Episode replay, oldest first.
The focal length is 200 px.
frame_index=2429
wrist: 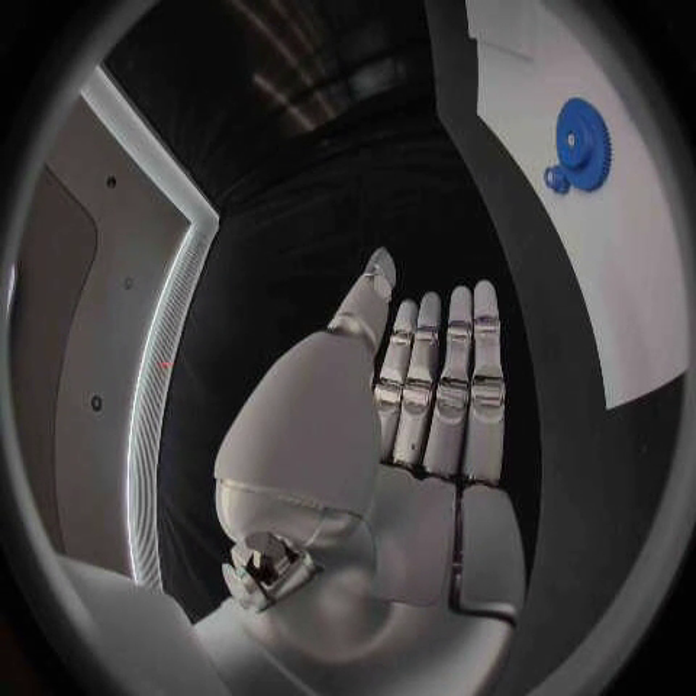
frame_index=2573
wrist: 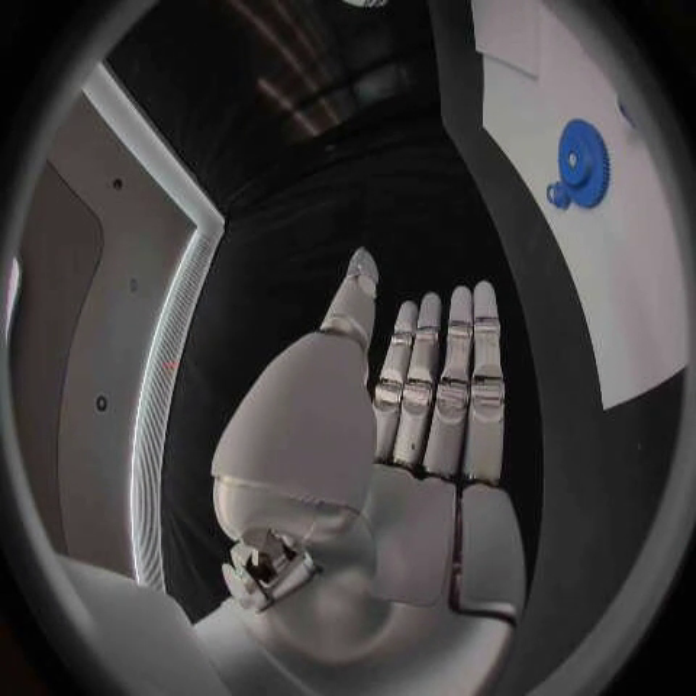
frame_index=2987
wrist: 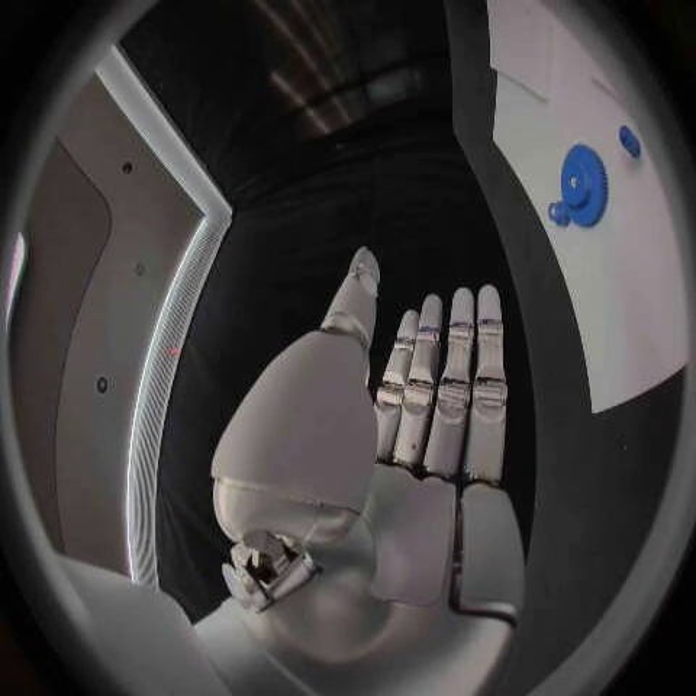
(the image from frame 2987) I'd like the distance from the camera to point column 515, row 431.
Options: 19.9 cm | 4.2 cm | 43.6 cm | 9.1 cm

43.6 cm

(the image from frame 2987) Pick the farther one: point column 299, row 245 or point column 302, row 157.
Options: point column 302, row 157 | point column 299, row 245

point column 302, row 157

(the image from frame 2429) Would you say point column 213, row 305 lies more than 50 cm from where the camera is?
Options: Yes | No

Yes

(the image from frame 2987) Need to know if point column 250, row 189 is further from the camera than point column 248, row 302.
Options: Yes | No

Yes

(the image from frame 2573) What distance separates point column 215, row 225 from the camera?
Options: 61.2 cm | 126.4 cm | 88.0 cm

126.4 cm

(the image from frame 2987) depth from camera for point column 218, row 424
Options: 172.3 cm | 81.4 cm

81.4 cm

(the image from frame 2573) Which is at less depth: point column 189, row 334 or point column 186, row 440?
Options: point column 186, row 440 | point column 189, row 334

point column 186, row 440

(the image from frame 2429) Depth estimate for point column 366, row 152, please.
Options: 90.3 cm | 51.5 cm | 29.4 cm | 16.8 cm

90.3 cm

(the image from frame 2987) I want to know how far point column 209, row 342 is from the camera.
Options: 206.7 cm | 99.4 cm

99.4 cm

